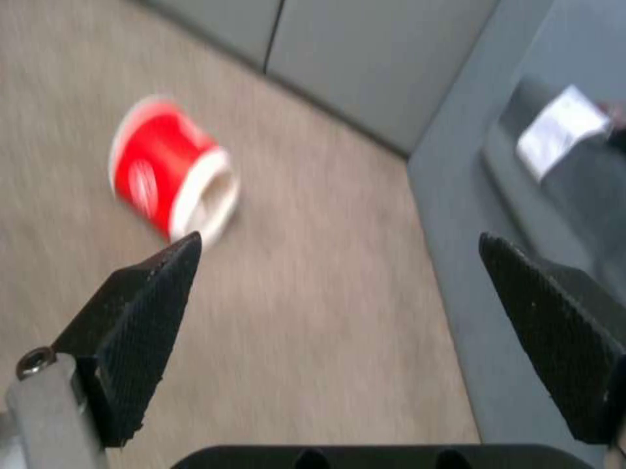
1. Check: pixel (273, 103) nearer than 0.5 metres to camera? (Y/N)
N
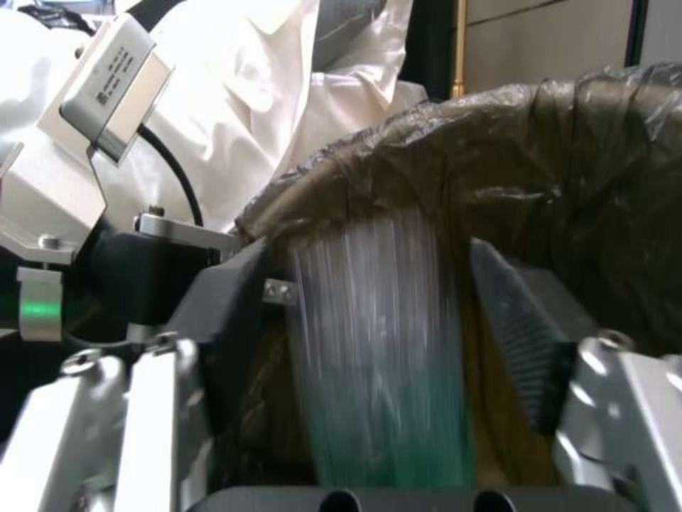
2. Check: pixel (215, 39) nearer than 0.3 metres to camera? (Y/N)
N
